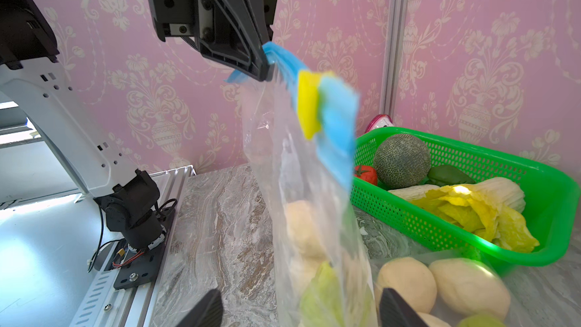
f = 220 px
### Is the melon positioned left of the gripper? (yes/no)
no

### Which direction should the gripper move sideways to give the red tomato seen at (363, 171) a wide berth?
left

### Can you tell me whether moving the gripper 0.66 m forward would bring its fingertips beyond the melon? (yes/no)
yes

